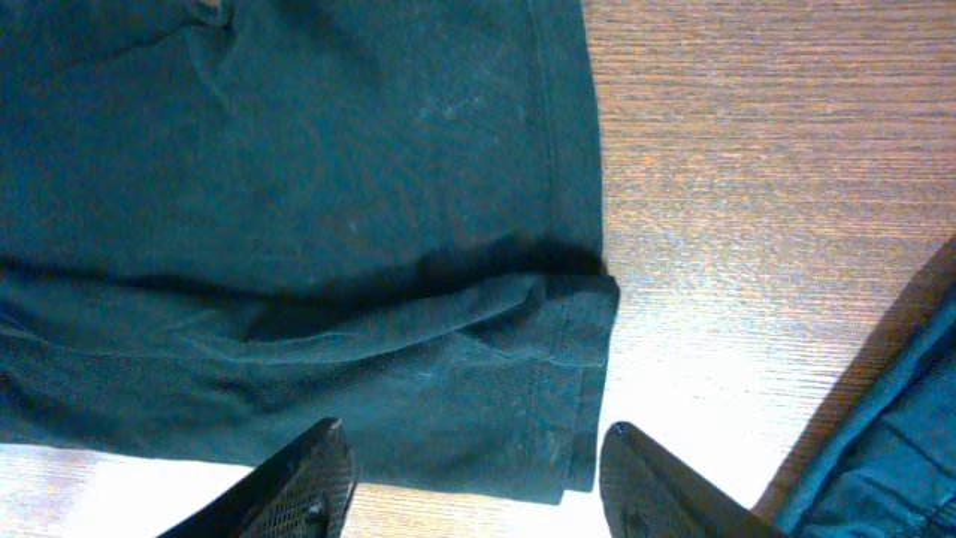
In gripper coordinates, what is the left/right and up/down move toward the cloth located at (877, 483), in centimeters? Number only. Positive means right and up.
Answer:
18.2, -10.8
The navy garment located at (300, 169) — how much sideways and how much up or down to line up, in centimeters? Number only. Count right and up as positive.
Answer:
-8.8, 1.5
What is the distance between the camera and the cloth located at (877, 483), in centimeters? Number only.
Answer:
21.8
